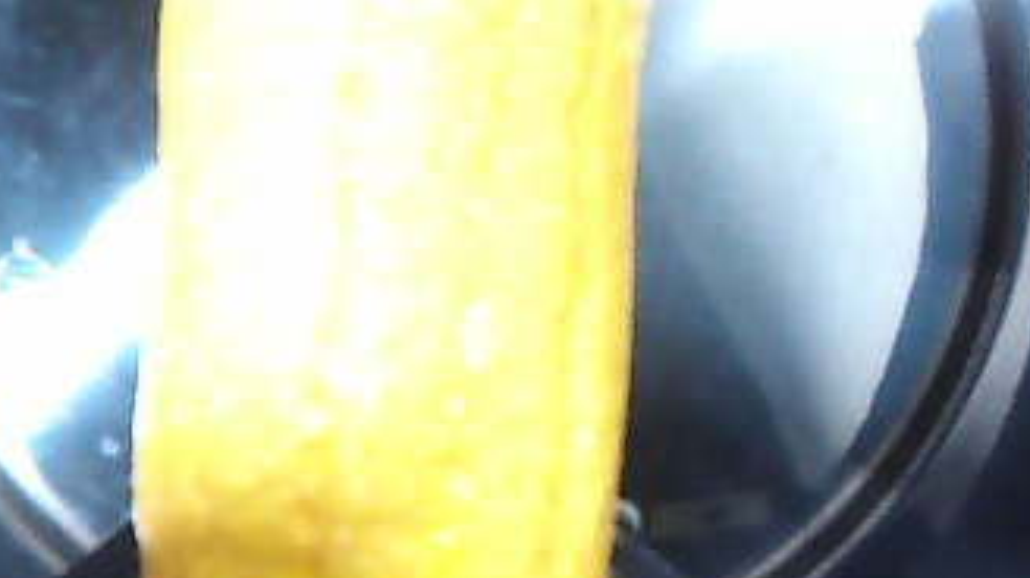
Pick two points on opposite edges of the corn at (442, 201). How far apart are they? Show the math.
True span ≈ 3.6 cm
Edge pixels: (160, 187), (633, 212)
Span in the image = √((633 - 160)² + (212 - 187)²) = 474 px
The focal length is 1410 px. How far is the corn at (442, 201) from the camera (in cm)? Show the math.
Depth = focal length · true span / span in the image = 1410 · 3.6 / 474 = 10.7 cm
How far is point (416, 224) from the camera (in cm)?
9.8
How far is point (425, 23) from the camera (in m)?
0.098
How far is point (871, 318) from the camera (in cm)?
18.0
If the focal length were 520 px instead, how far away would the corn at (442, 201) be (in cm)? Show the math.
Depth = focal length · true span / span in the image = 520 · 3.6 / 474 = 3.9 cm
